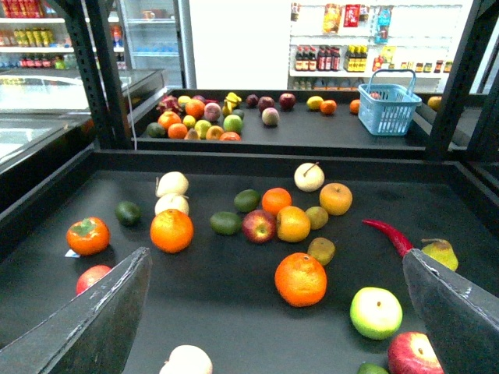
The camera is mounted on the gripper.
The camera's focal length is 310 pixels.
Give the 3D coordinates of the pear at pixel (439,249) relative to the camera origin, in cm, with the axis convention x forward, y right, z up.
(64.2, 39.6, -12.3)
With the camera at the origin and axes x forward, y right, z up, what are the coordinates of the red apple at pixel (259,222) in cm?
(72.2, 2.3, -7.4)
